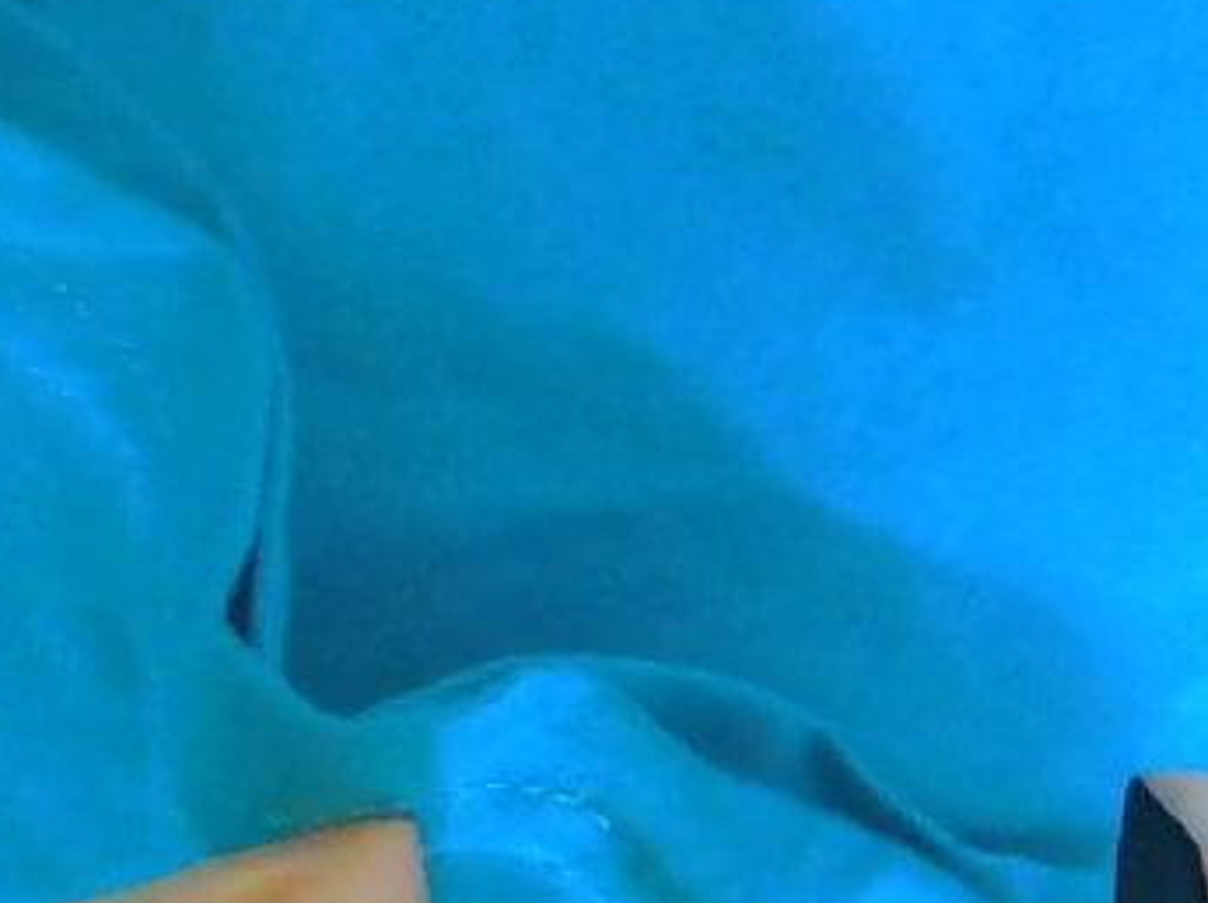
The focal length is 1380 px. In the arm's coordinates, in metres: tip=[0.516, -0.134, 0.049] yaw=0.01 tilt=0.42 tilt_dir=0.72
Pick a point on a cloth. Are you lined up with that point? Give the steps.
Cloth: at (880, 180)
Going straight down, the gripper lands at: (691, 728)
Offset right in the picture ≈ 0.018 m
Offset up in the picture ≈ 0.043 m
Picture right, in the arm's axes = (cos(yaw), sin(yaw)) = (cos(0.01), sin(0.01)) = (1.000, 0.010)
Picture up, in the arm's axes = (-sin(yaw), cos(yaw)) = (-0.010, 1.000)
Move = offset right × picture right + offset up × picture up = 0.018 × (1.000, 0.010) + 0.043 × (-0.010, 1.000) = (0.018, 0.043) m
Target = tip + move = (0.516, -0.134) + (0.018, 0.043) = (0.534, -0.091) m
Distance to move = √(0.018² + 0.043²) = 0.047 m
Lined up (within 0.02 m)? 0.047 ≥ 0.02, so no
